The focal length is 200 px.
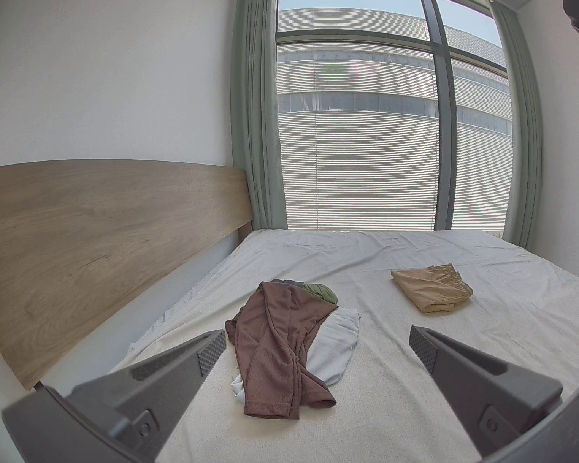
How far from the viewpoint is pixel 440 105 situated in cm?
118.5

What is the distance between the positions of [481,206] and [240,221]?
202.0 centimetres

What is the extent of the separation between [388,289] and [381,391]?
1.324 feet

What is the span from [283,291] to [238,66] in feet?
5.237

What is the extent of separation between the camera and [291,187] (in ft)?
5.042

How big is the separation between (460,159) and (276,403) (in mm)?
1934

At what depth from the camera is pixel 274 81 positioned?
1.227m

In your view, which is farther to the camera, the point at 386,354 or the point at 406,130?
the point at 406,130

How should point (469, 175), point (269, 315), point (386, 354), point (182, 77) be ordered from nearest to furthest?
point (386, 354) < point (269, 315) < point (182, 77) < point (469, 175)

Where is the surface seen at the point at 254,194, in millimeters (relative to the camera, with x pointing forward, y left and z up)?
(1462, 265, 276)

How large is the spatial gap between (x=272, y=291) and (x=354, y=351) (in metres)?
0.280

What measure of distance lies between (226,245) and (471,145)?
205.2 cm

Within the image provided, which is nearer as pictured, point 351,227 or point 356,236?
point 356,236

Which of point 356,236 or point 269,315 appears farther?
point 356,236

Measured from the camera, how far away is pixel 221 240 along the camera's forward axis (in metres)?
1.084

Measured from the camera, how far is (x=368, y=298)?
1.994ft

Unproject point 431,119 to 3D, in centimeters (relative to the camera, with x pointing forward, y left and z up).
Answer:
(125.3, -116.0, 95.3)

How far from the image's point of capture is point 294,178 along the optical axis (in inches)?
59.86

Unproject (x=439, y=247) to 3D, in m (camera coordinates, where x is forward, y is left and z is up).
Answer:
(0.978, -0.893, -0.094)

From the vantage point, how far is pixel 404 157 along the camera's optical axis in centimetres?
136.4

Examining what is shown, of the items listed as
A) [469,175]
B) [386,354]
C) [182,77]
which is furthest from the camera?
[469,175]

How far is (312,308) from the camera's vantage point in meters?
0.531

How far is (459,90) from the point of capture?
1063 millimetres
